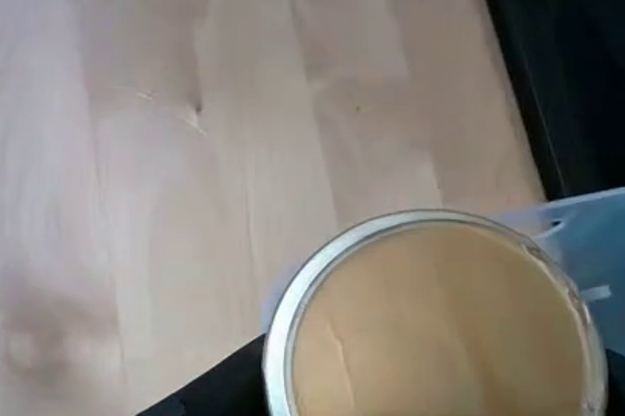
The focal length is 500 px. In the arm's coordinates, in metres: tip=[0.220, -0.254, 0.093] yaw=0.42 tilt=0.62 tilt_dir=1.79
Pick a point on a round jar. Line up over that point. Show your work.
Round jar: pixel (435, 369)
Spot straight below the gripper: (408, 360)
Gap right in the image ≈ 0.000 m
Gap up in the image ≈ -0.003 m
Image right, in the arm's axes = (cos(yaw), sin(yaw)) = (cos(0.42), sin(0.42)) = (0.913, 0.408)
Image up, in the arm's axes = (-sin(yaw), cos(yaw)) = (-0.408, 0.913)
Move = gap right · image right + gap up · image up = 0.000 · (0.913, 0.408) + (-0.003) · (-0.408, 0.913) = (0.001, -0.003) m
New position = tip + move = (0.220, -0.254) + (0.001, -0.003) = (0.221, -0.257) m
Distance to move = √(0.001² + (-0.003)²) = 0.003 m
Lined up already (within 0.02 m)? 0.003 < 0.02, so yes
